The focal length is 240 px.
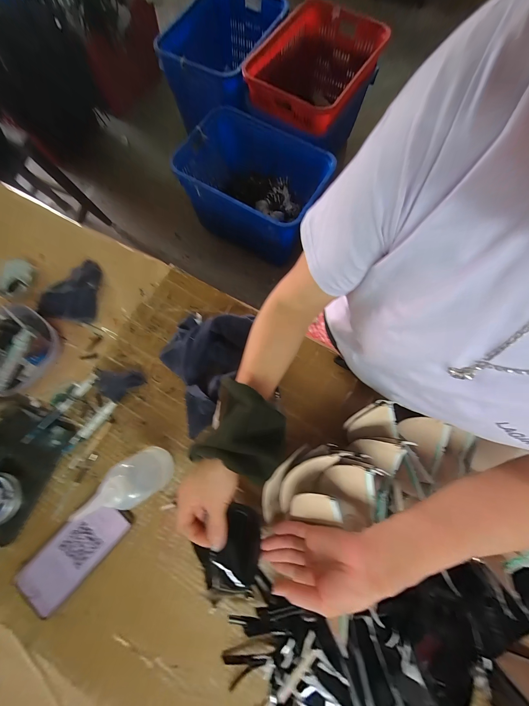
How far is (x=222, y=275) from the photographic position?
1.339 meters

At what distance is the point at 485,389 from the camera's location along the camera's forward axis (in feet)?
0.654

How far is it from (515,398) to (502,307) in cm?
8.8

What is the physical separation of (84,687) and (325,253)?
639mm

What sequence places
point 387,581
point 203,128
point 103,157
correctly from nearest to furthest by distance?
point 387,581
point 203,128
point 103,157

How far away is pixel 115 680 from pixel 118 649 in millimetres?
33

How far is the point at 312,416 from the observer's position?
16.40 inches

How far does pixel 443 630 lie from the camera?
0.310 metres

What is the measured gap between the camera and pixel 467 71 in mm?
113

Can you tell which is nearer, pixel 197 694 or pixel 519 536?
pixel 519 536

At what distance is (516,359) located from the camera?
0.553 ft

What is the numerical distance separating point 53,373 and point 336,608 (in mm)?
537

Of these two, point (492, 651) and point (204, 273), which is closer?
point (492, 651)

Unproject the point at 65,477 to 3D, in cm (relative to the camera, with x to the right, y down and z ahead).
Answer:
(-32.2, 20.2, 38.7)

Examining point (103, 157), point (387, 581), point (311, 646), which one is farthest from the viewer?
point (103, 157)

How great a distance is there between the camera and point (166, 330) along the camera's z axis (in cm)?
44.1

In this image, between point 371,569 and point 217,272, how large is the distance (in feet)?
4.377

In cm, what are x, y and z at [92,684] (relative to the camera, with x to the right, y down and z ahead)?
(-23.8, 45.7, 32.9)

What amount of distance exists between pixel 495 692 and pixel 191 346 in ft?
2.094

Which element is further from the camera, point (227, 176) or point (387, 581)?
point (227, 176)

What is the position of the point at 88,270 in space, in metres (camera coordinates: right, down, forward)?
(-0.329, -0.155, 0.447)

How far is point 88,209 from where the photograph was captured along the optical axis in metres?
1.241

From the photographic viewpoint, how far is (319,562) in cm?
28.5
